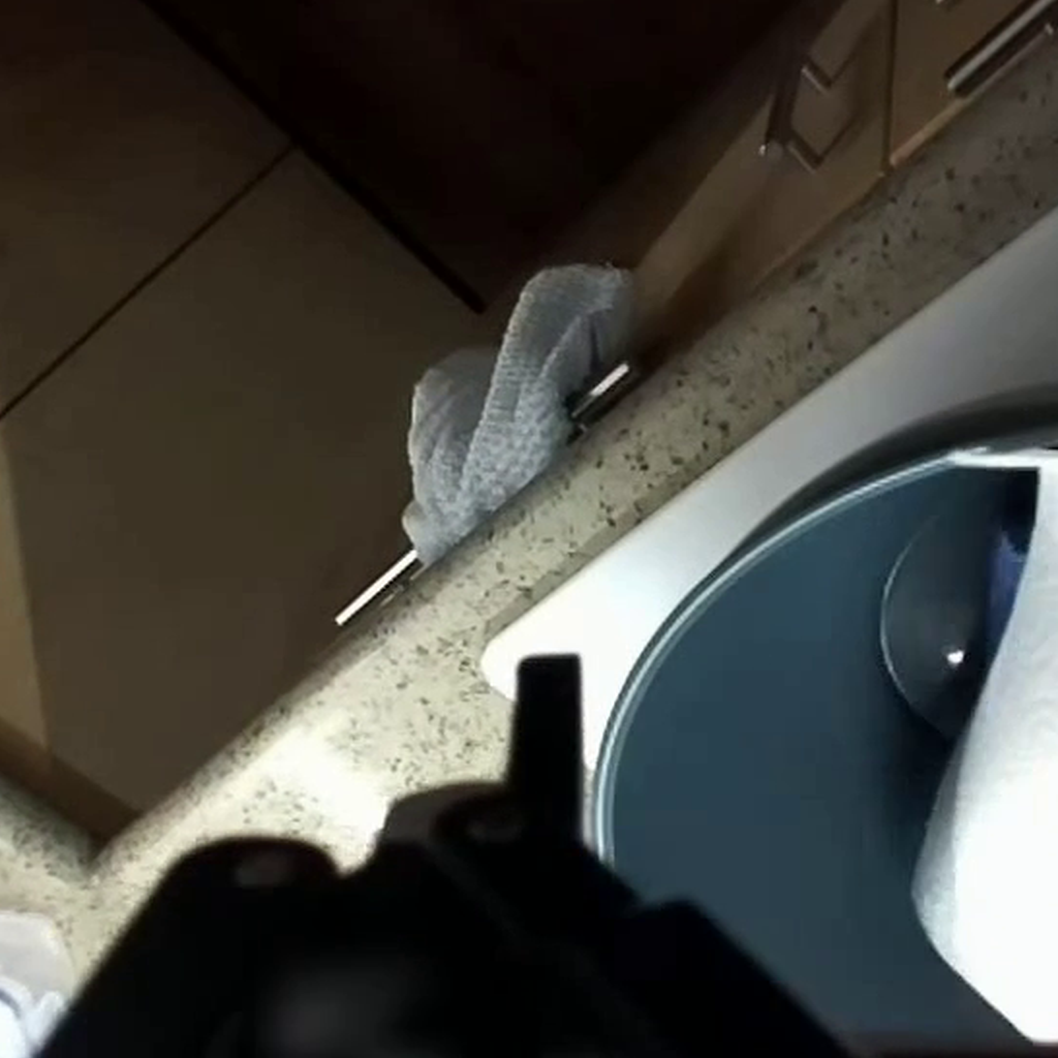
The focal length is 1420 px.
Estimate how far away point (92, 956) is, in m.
0.726
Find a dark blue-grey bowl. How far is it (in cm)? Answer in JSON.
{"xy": [774, 760], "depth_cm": 46.9}
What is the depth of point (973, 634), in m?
0.509
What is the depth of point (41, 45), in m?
1.069
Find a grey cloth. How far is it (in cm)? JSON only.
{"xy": [489, 425], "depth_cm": 59.8}
